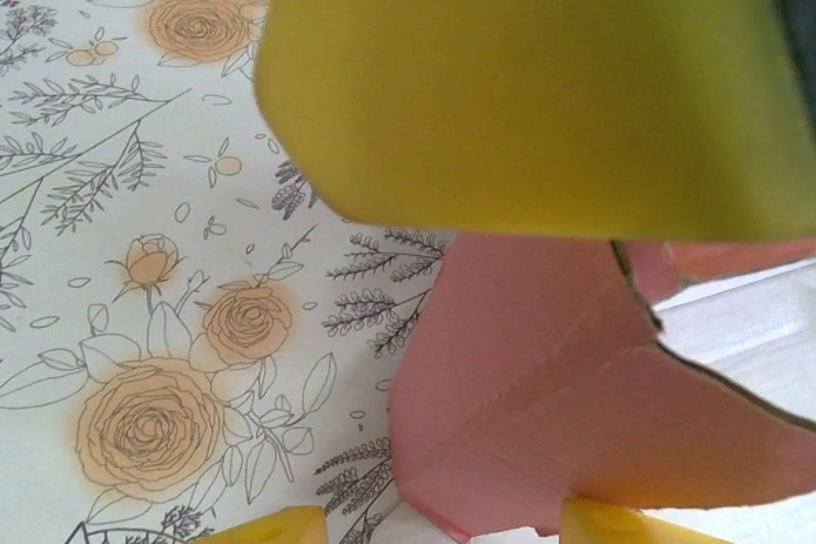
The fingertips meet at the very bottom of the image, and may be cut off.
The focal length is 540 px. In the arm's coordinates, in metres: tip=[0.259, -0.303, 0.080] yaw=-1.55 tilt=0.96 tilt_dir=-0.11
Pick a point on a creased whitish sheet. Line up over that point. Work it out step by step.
Creased whitish sheet: pixel (782, 331)
Where the gripper would land: (441, 527)
Offset right in the picture ~ 0.148 m
Offset up in the picture ~ 0.083 m
Picture right, in the arm's axes = (cos(yaw), sin(yaw)) = (cos(-1.55), sin(-1.55)) = (0.021, -1.000)
Picture up, in the arm's axes = (-sin(yaw), cos(yaw)) = (1.000, 0.021)
Move = offset right * picture right + offset up * picture up = 0.148 * (0.021, -1.000) + 0.083 * (1.000, 0.021) = (0.086, -0.146) m
Goal = tip + move = (0.259, -0.303) + (0.086, -0.146) = (0.345, -0.449) m
Distance to move = sqrt(0.086**2 + (-0.146)**2) = 0.169 m
Already lined up (within 0.02 m)? 0.169 >= 0.02, so no
